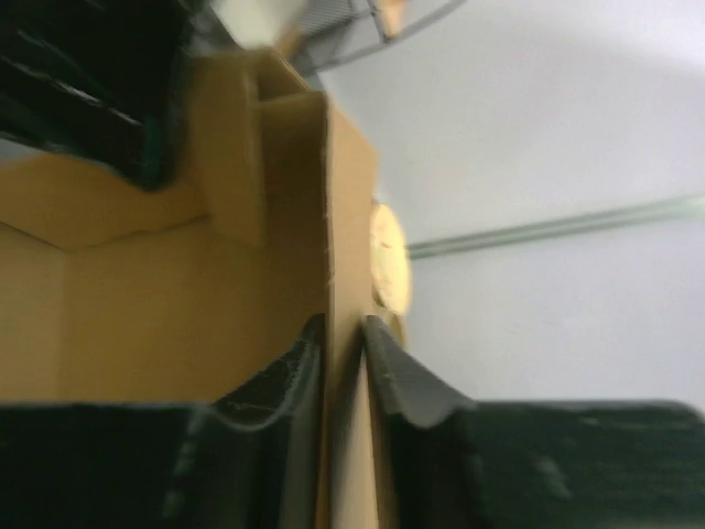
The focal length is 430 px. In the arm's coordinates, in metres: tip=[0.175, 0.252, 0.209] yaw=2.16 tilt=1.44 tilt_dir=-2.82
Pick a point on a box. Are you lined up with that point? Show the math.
Box: pixel (138, 297)
Spot straight below the gripper: (91, 359)
Error right in the picture ~ -0.001 m
Error up in the picture ~ 0.028 m
Picture right, in the arm's axes = (cos(yaw), sin(yaw)) = (cos(2.16), sin(2.16)) = (-0.556, 0.831)
Picture up, in the arm's axes = (-sin(yaw), cos(yaw)) = (-0.831, -0.556)
Move = error right * picture right + error up * picture up = -0.001 * (-0.556, 0.831) + 0.028 * (-0.831, -0.556) = (-0.023, -0.016) m
Target = tip + move = (0.175, 0.252) + (-0.023, -0.016) = (0.152, 0.236) m
Distance to move = sqrt((-0.023)**2 + (-0.016)**2) = 0.028 m
Lined up (within 0.02 m)? 0.028 >= 0.02, so no
